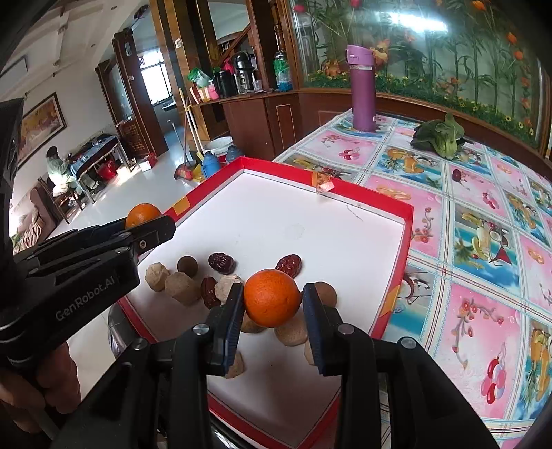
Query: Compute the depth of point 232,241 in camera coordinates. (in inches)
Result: 9.1 inches
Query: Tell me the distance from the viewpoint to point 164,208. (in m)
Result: 1.793 metres
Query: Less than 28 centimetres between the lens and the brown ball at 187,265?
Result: yep
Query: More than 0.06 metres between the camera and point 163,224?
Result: yep
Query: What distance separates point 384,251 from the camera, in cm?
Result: 19.8 centimetres
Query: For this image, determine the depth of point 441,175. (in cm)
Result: 28.1 centimetres
